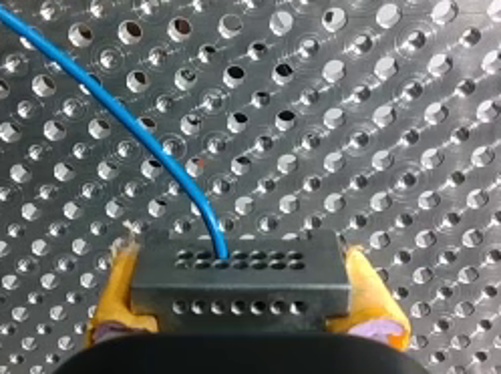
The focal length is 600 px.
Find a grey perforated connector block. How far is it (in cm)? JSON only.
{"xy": [276, 288], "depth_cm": 11.1}
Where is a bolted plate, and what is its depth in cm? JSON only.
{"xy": [385, 81], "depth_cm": 24.1}
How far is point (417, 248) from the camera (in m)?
0.276
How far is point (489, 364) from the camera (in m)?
0.305
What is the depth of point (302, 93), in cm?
24.7
